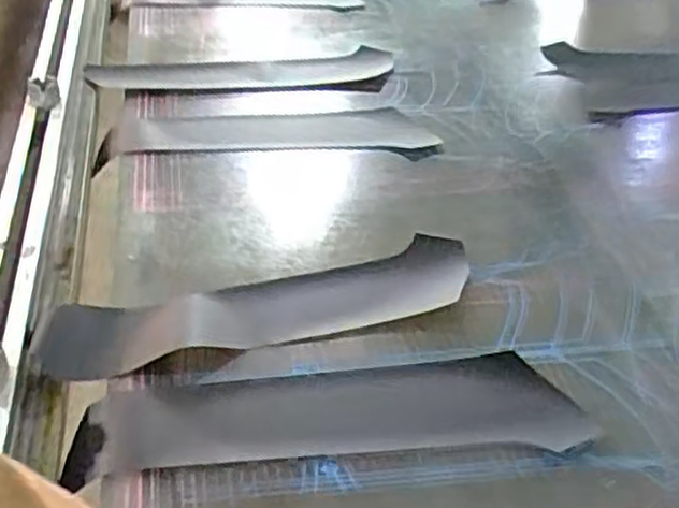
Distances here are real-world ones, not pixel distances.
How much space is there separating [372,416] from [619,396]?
23.1 cm

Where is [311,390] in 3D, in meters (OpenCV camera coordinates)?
(-0.026, 0.123, 0.694)

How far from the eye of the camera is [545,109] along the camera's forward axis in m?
1.097

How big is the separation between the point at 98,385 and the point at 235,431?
13.4 centimetres

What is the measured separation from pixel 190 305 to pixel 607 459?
40.8cm

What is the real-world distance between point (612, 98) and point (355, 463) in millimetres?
713

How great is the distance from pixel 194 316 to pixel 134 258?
14.1 centimetres

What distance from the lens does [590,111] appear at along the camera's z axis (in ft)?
3.554

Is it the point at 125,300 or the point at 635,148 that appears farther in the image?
the point at 635,148

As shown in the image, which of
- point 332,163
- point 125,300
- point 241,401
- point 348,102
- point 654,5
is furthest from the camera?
point 654,5

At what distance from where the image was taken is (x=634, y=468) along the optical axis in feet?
2.100

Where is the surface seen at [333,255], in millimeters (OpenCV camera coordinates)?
(-6, 1, 843)

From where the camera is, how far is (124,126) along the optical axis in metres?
1.115

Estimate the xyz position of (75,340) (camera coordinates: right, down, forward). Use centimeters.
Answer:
(-24.5, 8.1, 72.0)

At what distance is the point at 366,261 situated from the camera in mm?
826

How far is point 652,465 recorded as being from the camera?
64.2 centimetres

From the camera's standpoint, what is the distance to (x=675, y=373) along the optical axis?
0.719 metres

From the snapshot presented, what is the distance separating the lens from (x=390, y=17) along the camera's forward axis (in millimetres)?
1428

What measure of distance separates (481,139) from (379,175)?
0.167 metres

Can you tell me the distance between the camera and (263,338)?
0.731 meters

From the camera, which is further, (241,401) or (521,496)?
(241,401)

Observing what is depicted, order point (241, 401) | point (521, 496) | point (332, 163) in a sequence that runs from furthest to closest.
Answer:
point (332, 163), point (241, 401), point (521, 496)

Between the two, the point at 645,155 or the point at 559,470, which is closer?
the point at 559,470
